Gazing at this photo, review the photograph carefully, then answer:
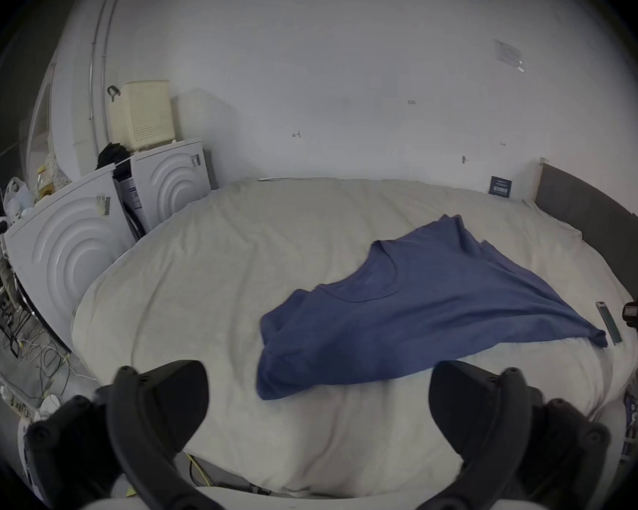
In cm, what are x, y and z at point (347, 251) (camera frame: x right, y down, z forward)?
(6.5, -0.8, 46.6)

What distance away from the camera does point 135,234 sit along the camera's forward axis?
28.84 inches

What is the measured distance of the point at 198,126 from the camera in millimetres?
1122

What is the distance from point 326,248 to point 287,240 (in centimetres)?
10.5

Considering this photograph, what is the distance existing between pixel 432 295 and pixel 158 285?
23.18 inches

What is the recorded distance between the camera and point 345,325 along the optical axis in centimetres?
29.0

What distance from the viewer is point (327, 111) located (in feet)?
3.213

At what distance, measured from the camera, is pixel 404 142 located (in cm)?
98.4

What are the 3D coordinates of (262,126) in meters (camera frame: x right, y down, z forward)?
(-0.343, -0.784, 1.086)

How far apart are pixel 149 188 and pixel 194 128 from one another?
0.711 meters

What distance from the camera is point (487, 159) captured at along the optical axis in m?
0.891

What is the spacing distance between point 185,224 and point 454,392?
0.843m

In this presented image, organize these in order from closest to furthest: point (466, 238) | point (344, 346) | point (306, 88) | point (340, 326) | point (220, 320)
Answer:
point (344, 346), point (340, 326), point (220, 320), point (466, 238), point (306, 88)

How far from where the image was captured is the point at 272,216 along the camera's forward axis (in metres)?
0.654

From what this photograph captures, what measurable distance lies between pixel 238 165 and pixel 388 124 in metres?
0.975

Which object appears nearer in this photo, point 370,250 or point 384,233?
point 370,250

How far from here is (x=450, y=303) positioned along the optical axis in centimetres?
30.7

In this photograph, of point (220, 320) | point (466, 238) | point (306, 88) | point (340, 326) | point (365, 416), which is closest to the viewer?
point (365, 416)

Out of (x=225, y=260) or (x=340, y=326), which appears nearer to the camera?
(x=340, y=326)

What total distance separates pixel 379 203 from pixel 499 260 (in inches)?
17.57

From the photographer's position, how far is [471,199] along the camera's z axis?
81.9cm

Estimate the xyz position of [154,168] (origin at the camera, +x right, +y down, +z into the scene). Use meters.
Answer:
(-0.798, -0.430, 0.748)

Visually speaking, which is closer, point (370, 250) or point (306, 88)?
point (370, 250)
